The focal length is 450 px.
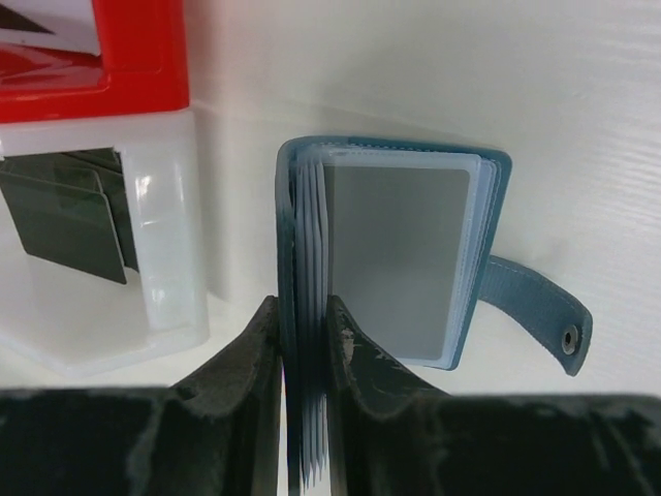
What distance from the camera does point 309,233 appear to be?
0.12 m

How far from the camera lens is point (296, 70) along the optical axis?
0.17 meters

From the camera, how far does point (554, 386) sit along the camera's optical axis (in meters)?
0.19

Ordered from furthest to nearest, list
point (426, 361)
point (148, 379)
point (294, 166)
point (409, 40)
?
point (148, 379), point (426, 361), point (409, 40), point (294, 166)

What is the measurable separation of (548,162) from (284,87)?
0.333 feet

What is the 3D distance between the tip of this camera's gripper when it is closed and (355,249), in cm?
3.0

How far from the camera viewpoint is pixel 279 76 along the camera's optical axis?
0.578 ft

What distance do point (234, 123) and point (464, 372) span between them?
6.05 inches

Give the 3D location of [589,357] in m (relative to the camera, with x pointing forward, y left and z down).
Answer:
(0.182, -0.103, 0.043)

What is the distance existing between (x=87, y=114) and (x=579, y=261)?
18.3 centimetres

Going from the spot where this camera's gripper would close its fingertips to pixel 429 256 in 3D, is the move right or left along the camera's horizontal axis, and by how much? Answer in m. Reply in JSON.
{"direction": "right", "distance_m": 0.045}

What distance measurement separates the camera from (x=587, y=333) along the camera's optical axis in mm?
157

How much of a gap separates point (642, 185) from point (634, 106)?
0.03m

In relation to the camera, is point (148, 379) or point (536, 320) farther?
point (148, 379)

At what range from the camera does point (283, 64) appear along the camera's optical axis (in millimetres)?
173

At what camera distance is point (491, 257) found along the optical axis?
0.17m

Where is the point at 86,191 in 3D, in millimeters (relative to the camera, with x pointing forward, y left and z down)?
(216, 122, -28)

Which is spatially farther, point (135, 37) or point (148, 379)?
point (148, 379)

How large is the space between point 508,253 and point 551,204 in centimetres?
2.4

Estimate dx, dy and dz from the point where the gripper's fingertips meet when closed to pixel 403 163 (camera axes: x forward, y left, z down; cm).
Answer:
(0.2, -3.3, -4.7)

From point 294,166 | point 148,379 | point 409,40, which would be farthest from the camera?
point 148,379

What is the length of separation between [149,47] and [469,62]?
4.25 inches

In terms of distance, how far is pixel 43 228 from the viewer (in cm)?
24.4

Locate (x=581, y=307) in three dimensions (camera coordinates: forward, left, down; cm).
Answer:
(15.9, -8.8, 2.1)

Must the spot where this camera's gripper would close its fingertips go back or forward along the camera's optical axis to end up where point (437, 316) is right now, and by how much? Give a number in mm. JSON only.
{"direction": "forward", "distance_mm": 31}

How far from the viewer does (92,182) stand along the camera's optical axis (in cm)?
21.3
